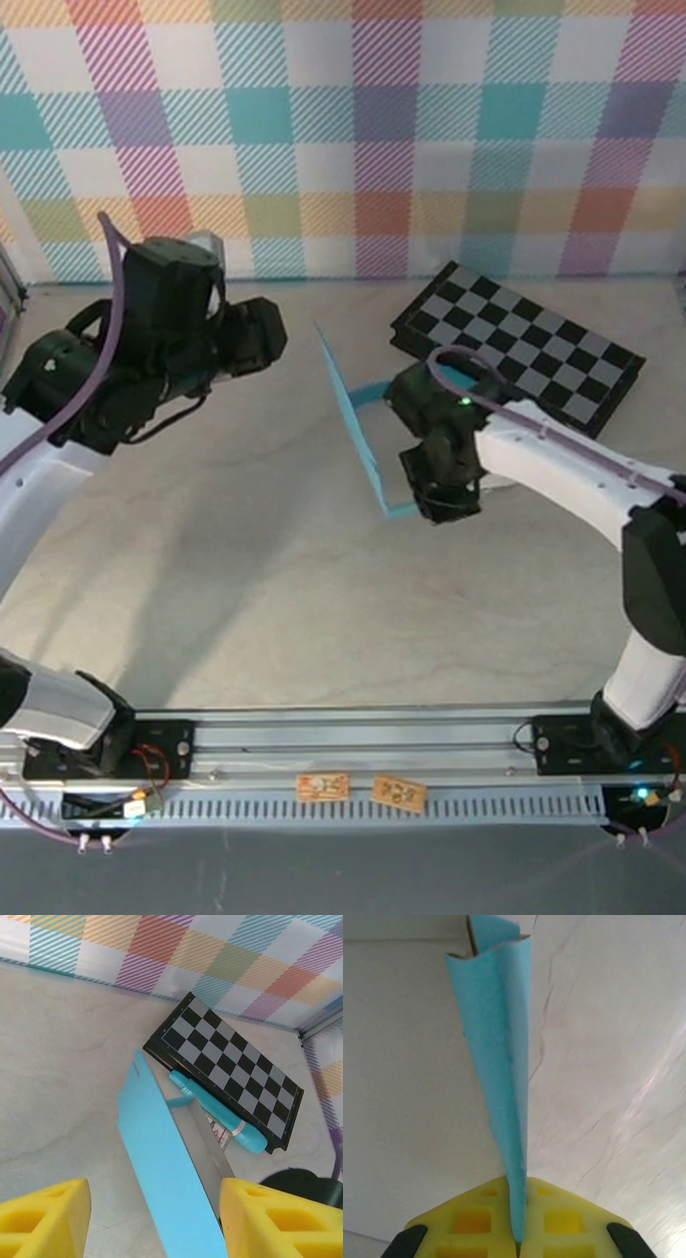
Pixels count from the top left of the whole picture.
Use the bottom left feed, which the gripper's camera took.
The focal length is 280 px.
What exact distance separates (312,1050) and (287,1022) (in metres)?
0.128

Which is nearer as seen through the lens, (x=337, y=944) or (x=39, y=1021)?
(x=39, y=1021)

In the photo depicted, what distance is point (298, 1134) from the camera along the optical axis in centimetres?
68.1

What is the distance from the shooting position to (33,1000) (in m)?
0.498

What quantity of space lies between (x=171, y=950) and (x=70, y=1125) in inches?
15.17

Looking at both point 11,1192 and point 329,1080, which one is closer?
point 11,1192

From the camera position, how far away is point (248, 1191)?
8.1cm

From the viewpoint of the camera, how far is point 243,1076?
0.610m

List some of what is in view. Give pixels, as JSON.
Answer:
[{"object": "paper box", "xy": [168, 1179]}]

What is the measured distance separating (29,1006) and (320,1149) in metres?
0.712

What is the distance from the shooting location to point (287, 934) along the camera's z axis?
1.832 feet

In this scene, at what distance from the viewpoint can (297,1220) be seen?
0.242 ft

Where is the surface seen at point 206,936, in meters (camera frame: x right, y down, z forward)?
(0.067, -0.285, 0.535)

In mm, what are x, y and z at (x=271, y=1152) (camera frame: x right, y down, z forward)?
(212, 141, 610)

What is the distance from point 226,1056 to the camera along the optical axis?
1.999 ft

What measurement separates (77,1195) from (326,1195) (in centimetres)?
18.8

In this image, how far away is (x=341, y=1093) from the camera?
2.598 ft

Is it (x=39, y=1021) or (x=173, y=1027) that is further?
(x=173, y=1027)
